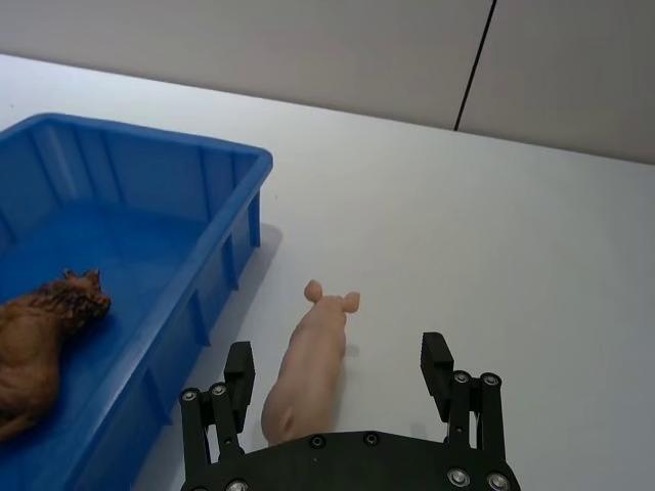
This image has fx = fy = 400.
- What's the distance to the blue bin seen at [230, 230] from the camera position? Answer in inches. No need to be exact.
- Somewhere near 9 inches.
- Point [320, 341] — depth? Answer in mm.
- Point [320, 341] sits about 195 millimeters away.
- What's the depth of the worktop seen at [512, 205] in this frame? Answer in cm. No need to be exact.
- Roughly 39 centimeters from the viewpoint.
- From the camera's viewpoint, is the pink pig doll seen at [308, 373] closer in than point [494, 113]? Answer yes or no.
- Yes.
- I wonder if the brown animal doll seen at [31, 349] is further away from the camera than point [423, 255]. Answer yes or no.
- No.
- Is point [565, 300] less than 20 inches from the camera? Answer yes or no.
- Yes.
